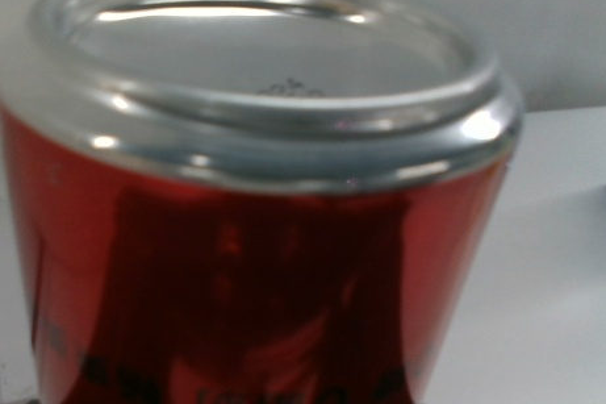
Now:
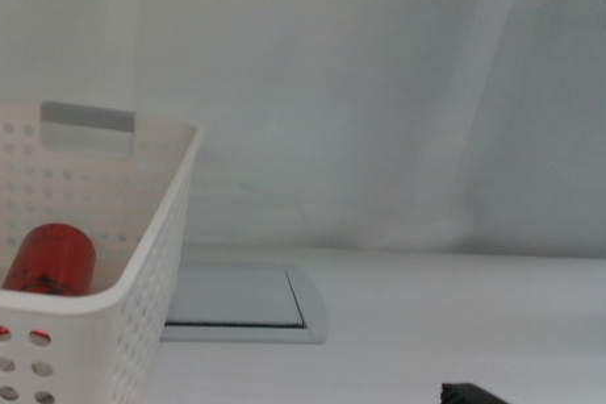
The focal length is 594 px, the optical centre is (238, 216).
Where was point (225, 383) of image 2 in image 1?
out of view
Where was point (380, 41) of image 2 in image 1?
out of view
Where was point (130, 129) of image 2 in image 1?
out of view
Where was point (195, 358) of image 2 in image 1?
out of view
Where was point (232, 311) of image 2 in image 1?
out of view
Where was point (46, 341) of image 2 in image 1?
out of view
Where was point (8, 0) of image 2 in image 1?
out of view
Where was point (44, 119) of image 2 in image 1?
out of view
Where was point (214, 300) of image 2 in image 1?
out of view
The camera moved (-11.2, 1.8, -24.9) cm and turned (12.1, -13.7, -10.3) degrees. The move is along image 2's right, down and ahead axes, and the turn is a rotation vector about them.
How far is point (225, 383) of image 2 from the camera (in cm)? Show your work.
Same point in image 1: out of view, so can't triangulate
Depth by eye: about 39.2 cm
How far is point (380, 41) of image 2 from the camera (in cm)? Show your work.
Same point in image 1: out of view, so can't triangulate
Depth by eye: about 50.2 cm
